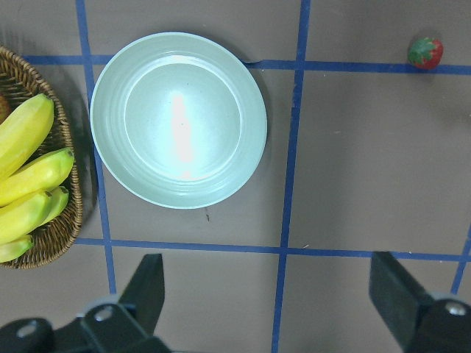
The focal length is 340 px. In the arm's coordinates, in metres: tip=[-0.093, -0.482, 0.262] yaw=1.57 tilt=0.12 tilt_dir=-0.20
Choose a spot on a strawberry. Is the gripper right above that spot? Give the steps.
Strawberry: at (425, 51)
Where the gripper would land: (261, 141)
Offset right in the picture ≈ 0.163 m
Offset up in the picture ≈ 0.092 m
Picture right, in the arm's axes = (cos(yaw), sin(yaw)) = (cos(1.57), sin(1.57)) = (0.001, 1.000)
Picture up, in the arm's axes = (-sin(yaw), cos(yaw)) = (-1.000, 0.001)
Move = offset right × picture right + offset up × picture up = 0.163 × (0.001, 1.000) + 0.092 × (-1.000, 0.001) = (-0.092, 0.163) m
New position = tip + move = (-0.093, -0.482) + (-0.092, 0.163) = (-0.185, -0.319) m
Length of the move = √((-0.092)² + 0.163²) = 0.187 m
Lined up (within 0.02 m)? 0.187 ≥ 0.02, so no
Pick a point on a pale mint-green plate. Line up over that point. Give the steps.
Pale mint-green plate: at (179, 115)
Where the gripper would land: (261, 141)
Offset right in the picture ≈ -0.094 m
Offset up in the picture ≈ 0.028 m
Picture right, in the arm's axes = (cos(yaw), sin(yaw)) = (cos(1.57), sin(1.57)) = (0.001, 1.000)
Picture up, in the arm's axes = (-sin(yaw), cos(yaw)) = (-1.000, 0.001)
Move = offset right × picture right + offset up × picture up = -0.094 × (0.001, 1.000) + 0.028 × (-1.000, 0.001) = (-0.028, -0.094) m
New position = tip + move = (-0.093, -0.482) + (-0.028, -0.094) = (-0.121, -0.576) m
Length of the move = √((-0.028)² + (-0.094)²) = 0.098 m
Already lined up (within 0.02 m)? 0.098 ≥ 0.02, so no
